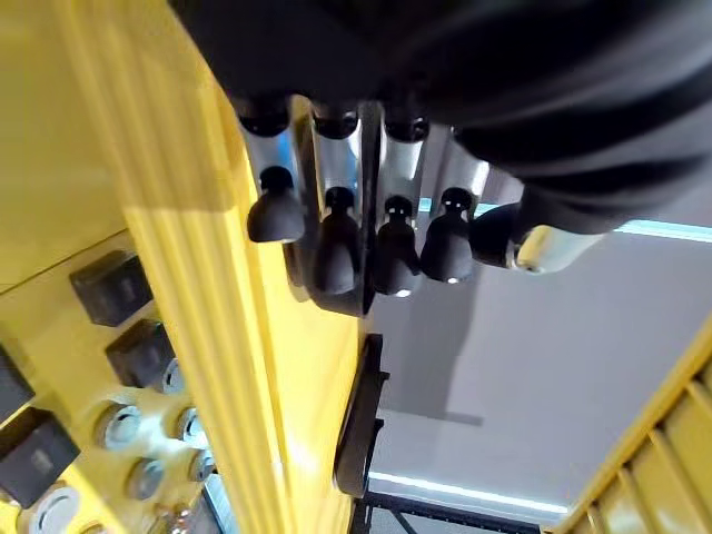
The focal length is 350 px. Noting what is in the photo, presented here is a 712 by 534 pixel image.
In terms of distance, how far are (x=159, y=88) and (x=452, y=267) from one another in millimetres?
110

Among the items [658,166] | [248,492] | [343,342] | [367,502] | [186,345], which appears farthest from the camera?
[367,502]

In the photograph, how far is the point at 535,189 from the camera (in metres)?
0.069

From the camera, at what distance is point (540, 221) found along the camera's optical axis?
8.2 cm

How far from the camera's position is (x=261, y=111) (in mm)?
85

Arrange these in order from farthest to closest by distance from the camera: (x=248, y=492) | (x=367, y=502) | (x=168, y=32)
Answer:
(x=367, y=502) > (x=248, y=492) > (x=168, y=32)

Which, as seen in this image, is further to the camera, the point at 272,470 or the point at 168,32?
the point at 272,470

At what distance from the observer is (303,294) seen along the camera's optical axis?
0.230 metres

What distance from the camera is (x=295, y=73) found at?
65mm

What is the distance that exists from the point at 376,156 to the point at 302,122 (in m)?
0.028

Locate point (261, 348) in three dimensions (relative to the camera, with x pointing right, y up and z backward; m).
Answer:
(-0.052, -0.032, -0.181)

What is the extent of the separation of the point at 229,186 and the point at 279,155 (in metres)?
0.044

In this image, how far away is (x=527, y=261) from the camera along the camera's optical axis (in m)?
0.096

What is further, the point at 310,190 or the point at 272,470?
the point at 272,470

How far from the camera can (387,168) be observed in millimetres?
107

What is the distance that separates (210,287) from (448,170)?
11.5 centimetres

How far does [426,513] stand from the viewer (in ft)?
3.414

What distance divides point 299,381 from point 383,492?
3.419 feet

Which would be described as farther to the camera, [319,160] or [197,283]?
[197,283]

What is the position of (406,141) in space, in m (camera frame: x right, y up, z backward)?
(0.012, 0.041, -0.099)

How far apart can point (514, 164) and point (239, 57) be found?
0.054 m

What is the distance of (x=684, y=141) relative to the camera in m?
0.048

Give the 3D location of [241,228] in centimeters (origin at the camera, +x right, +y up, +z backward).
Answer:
(-5.0, 2.4, -14.4)
